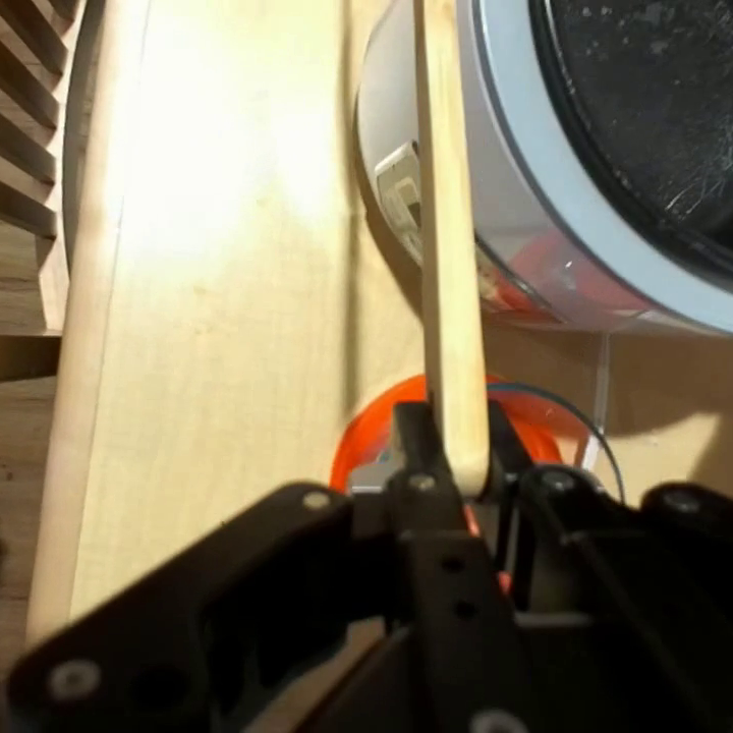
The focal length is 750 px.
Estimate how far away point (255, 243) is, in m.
0.468
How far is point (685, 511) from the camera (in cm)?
11.7
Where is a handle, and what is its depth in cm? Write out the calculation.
Pixel: (450, 244)
Edge pixels: (425, 249), (476, 246)
Span in pixels = √((476 − 425)² + (249 − 246)²) = 51 px
Physical span ≈ 1.1 cm
Depth = focal length × physical span ÷ span in pixels = 750 × 1.1 ÷ 51 = 16.2 cm
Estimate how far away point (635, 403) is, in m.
0.527
